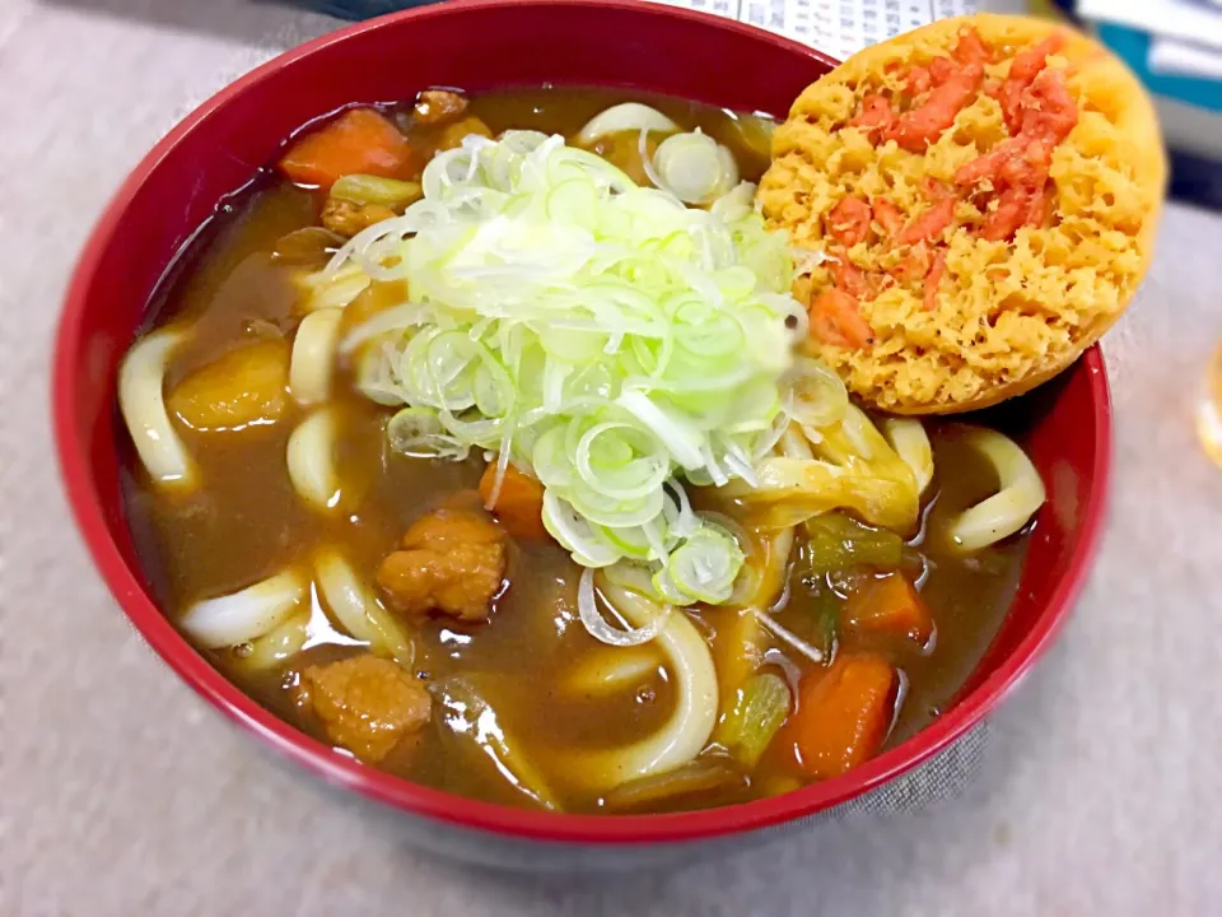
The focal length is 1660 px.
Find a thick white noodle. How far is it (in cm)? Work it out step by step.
Position in the image: (685, 712)
Opposite edges: (634, 778), (685, 615)
Size in pixels = √((685 - 634)² + (778 - 615)²) = 171 px
Real size ≈ 2.9 cm
Distance = focal length × real size / size in pixels = 1660 × 2.9 / 171 = 28.2 cm
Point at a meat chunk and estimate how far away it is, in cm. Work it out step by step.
Position in the image: (364, 703)
Opposite edges: (298, 685), (428, 721)
Size in pixels = √((428 - 298)² + (721 - 685)²) = 135 px
Real size ≈ 2.2 cm
Distance = focal length × real size / size in pixels = 1660 × 2.2 / 135 = 27.1 cm
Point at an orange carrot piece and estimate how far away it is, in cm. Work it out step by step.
Position in the image: (348, 150)
Opposite edges: (280, 163), (405, 139)
Size in pixels = √((405 - 280)² + (163 - 139)²) = 127 px
Real size ≈ 2.6 cm
Distance = focal length × real size / size in pixels = 1660 × 2.6 / 127 = 34.0 cm
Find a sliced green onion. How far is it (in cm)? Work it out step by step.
Position in the image: (582, 339)
Opposite edges: (349, 182), (754, 469)
Size in pixels = √((754 - 349)² + (469 - 182)²) = 496 px
Real size ≈ 8.8 cm
Distance = focal length × real size / size in pixels = 1660 × 8.8 / 496 = 29.5 cm
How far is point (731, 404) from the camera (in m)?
0.293
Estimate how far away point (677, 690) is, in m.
0.282
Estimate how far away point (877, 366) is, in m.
0.302
